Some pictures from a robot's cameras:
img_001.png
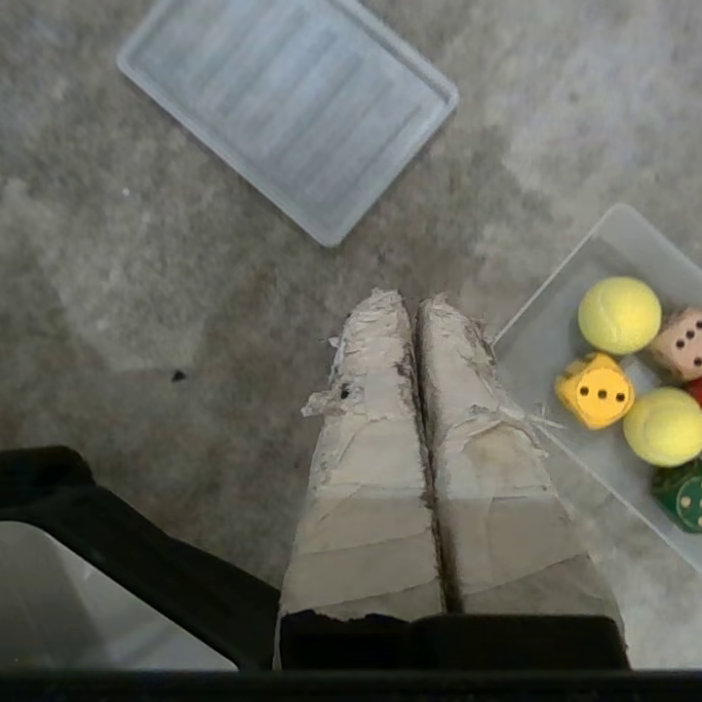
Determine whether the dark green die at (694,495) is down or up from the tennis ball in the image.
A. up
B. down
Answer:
B.
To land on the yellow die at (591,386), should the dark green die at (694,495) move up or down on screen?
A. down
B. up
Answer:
B.
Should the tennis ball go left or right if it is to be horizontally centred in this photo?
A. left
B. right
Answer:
A.
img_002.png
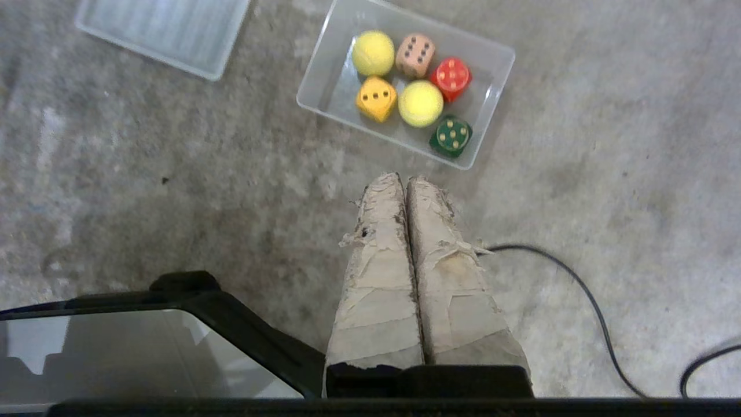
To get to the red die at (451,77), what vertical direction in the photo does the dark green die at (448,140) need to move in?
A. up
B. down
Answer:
A.
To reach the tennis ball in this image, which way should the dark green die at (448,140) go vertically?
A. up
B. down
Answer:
A.
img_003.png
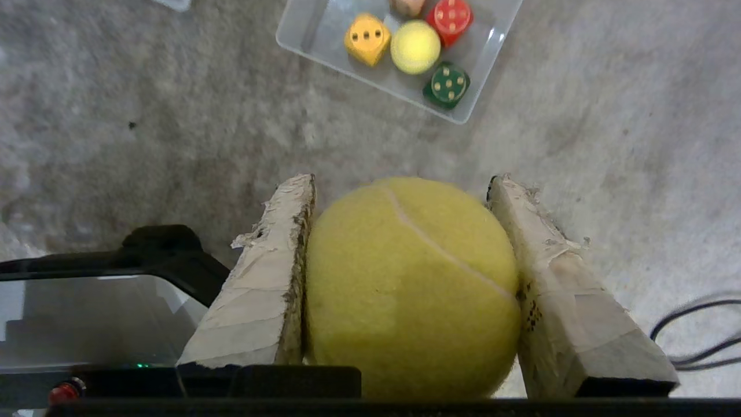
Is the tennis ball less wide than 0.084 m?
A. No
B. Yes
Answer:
B.
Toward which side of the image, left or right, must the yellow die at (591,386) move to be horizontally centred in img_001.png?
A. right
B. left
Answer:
B.
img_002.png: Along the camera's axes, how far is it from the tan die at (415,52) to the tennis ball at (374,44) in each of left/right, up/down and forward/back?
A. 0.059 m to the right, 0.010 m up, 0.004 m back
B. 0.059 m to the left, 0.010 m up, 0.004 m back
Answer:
B.
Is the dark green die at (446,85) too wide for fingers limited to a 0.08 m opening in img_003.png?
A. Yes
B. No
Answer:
B.
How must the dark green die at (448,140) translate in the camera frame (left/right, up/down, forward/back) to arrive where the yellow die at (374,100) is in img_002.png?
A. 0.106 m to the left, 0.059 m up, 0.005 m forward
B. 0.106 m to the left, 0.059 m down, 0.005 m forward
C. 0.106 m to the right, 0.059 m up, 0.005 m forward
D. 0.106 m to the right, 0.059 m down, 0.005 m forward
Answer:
A.
